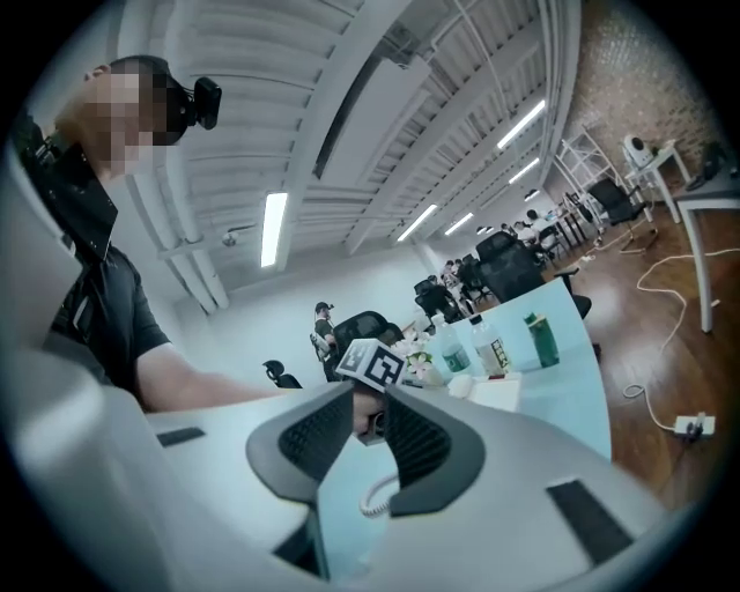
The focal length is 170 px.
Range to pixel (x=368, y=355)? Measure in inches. 9.4 in
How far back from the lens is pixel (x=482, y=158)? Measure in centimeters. 270.6 cm
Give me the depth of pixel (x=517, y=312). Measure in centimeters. 64.5 cm
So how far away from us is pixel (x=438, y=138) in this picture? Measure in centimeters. 187.6 cm
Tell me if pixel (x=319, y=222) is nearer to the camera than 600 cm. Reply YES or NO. YES
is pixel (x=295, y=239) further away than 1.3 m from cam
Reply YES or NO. YES
